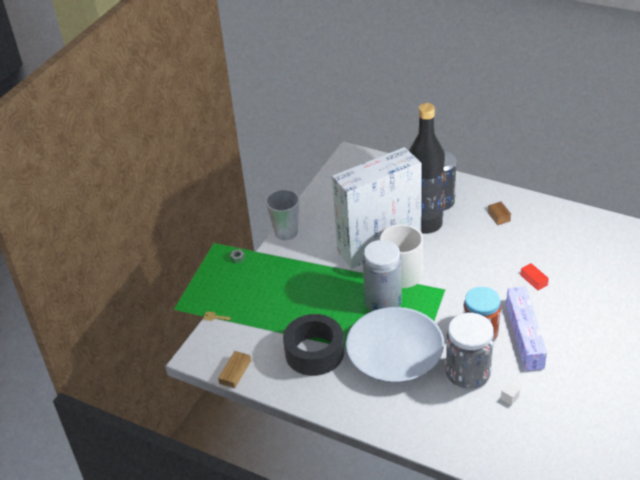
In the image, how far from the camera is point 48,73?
6.093 feet

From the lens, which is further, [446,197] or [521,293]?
[446,197]

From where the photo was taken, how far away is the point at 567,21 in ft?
13.47

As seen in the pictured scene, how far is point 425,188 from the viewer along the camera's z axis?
2052mm

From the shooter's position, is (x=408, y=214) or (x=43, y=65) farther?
(x=408, y=214)

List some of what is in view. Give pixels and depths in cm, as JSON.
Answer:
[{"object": "block", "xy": [234, 369], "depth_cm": 187.5}]

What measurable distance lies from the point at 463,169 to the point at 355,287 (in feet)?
4.98

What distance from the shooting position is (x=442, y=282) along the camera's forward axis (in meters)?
2.03

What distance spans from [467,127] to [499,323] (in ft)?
6.03

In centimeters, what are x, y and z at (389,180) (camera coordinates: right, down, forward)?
(13.6, -11.7, 197.1)

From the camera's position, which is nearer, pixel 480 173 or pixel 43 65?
pixel 43 65

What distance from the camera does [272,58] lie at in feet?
13.26

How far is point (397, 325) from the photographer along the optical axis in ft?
6.35

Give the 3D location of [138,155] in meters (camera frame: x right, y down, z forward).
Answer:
(-0.397, -0.185, 2.196)

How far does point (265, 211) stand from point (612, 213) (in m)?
1.45

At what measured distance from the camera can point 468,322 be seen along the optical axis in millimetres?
1784

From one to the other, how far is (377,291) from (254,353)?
26.4 centimetres

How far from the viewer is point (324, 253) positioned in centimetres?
211.4
